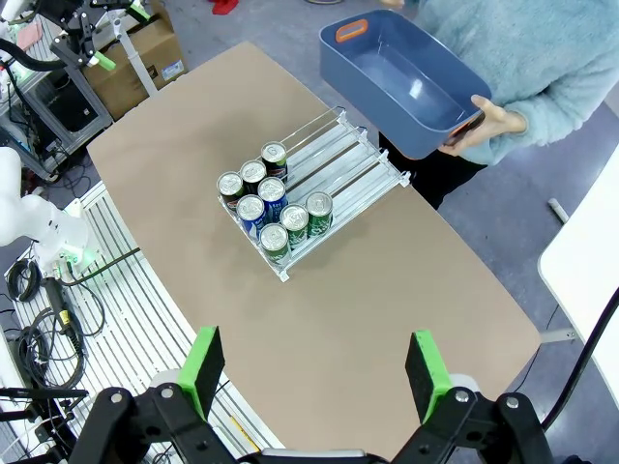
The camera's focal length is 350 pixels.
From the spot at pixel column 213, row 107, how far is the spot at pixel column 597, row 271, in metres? 1.177 m
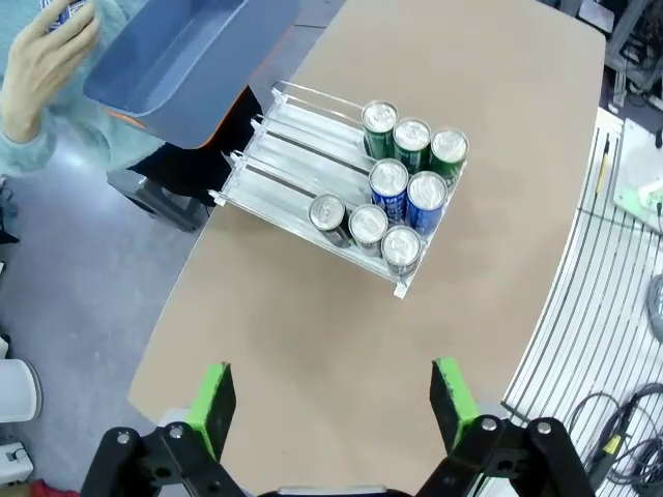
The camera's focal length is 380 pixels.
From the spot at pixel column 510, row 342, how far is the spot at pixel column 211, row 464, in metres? 0.561 m
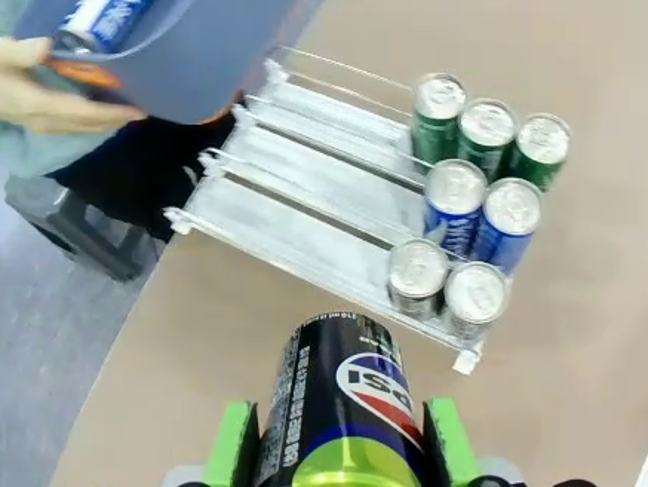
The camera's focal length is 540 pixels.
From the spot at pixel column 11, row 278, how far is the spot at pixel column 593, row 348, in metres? 1.843 m
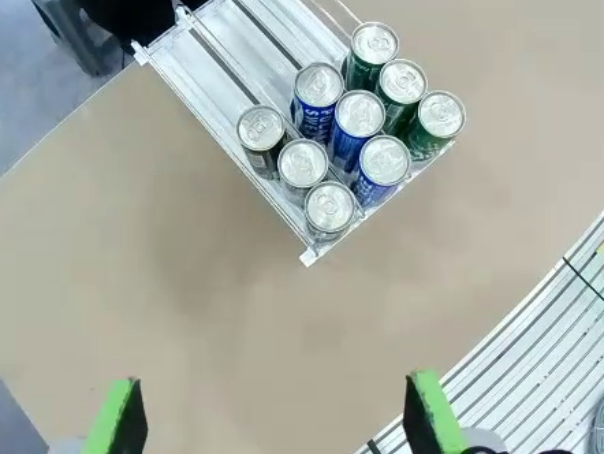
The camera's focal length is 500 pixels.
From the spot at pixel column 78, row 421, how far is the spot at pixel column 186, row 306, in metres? 0.224 m
